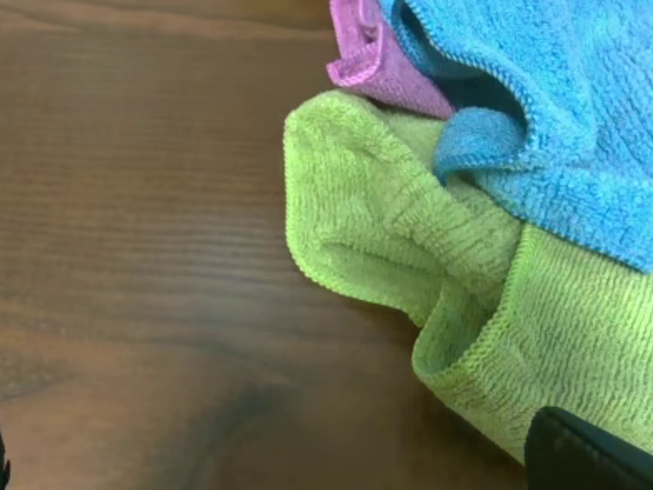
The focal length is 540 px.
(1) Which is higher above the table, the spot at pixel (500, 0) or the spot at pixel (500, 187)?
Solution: spot at pixel (500, 0)
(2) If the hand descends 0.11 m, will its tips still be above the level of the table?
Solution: No.
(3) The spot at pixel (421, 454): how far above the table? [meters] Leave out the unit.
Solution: 0.00
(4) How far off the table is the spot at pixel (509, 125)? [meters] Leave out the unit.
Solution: 0.06
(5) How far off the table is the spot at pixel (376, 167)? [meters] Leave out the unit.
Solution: 0.03
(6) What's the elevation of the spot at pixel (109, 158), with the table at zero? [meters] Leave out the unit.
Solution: 0.00
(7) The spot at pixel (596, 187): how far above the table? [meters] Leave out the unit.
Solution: 0.06
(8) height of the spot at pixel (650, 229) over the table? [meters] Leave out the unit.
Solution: 0.05
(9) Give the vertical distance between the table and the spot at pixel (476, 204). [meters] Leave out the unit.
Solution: 0.04
